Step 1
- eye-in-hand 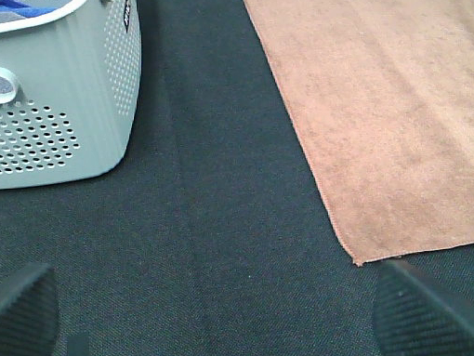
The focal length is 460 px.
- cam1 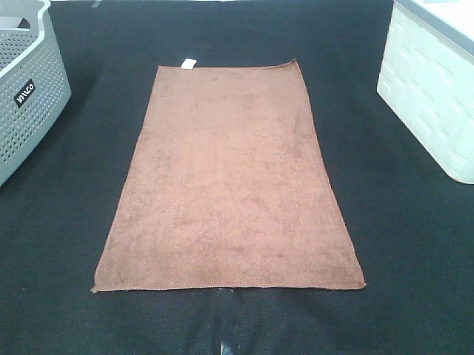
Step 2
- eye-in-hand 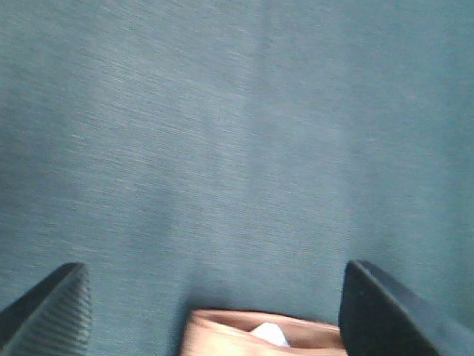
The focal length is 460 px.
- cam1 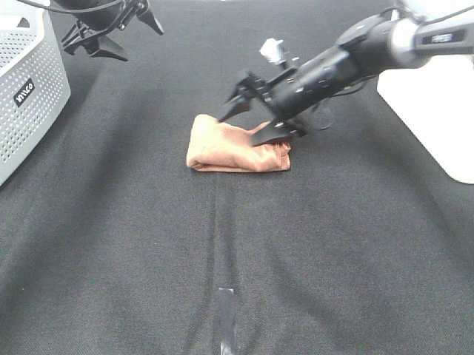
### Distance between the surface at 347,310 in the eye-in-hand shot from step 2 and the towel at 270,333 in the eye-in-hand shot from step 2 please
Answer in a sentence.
The real-world distance between the surface at 347,310 in the eye-in-hand shot from step 2 and the towel at 270,333 in the eye-in-hand shot from step 2 is approximately 20.9 centimeters.

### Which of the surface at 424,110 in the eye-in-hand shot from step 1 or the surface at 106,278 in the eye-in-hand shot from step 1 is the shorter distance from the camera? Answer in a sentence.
Of the surface at 106,278 in the eye-in-hand shot from step 1 and the surface at 424,110 in the eye-in-hand shot from step 1, the one nearer the lens is the surface at 106,278 in the eye-in-hand shot from step 1.

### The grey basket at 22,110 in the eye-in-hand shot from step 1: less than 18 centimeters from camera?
no

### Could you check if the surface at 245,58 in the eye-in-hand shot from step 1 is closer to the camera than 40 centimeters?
no

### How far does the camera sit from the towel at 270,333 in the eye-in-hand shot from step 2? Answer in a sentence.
The towel at 270,333 in the eye-in-hand shot from step 2 lies at roughly 31.5 centimeters from the camera.

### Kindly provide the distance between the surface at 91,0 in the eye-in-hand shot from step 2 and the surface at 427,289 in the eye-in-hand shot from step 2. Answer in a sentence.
The direct distance between the surface at 91,0 in the eye-in-hand shot from step 2 and the surface at 427,289 in the eye-in-hand shot from step 2 works out to 38.6 centimeters.

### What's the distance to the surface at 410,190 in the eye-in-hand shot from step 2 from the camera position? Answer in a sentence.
The camera is separated from the surface at 410,190 in the eye-in-hand shot from step 2 by 45.4 centimeters.

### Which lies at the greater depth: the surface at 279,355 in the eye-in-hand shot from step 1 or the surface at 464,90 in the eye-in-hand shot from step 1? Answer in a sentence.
Between the surface at 279,355 in the eye-in-hand shot from step 1 and the surface at 464,90 in the eye-in-hand shot from step 1, the one lying at greater depth is the surface at 464,90 in the eye-in-hand shot from step 1.

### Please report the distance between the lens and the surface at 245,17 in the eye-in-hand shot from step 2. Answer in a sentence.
The estimated depth of the surface at 245,17 in the eye-in-hand shot from step 2 from the camera is 35.7 centimeters.

